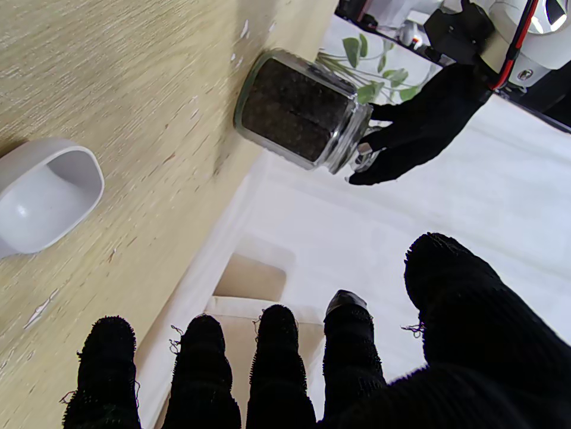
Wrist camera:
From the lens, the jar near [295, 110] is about 36.8 cm away.
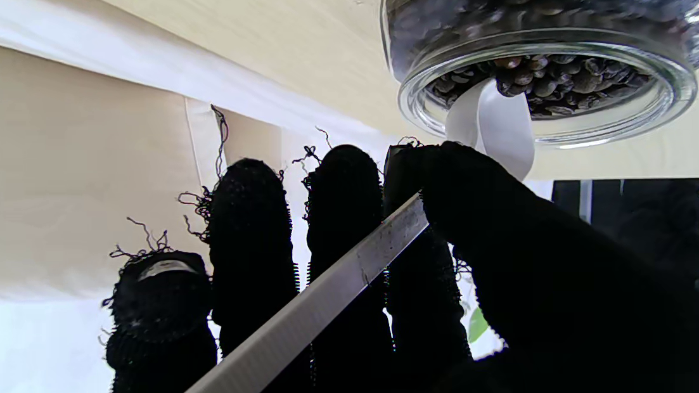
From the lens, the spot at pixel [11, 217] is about 27.2 cm away.
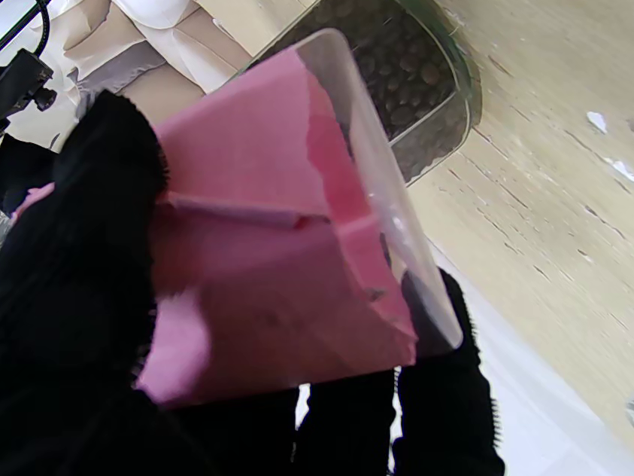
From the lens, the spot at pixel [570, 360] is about 43.8 cm away.
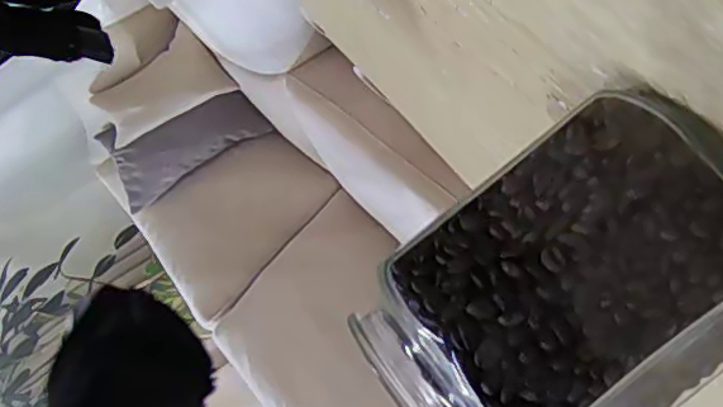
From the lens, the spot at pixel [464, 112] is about 53.2 cm away.
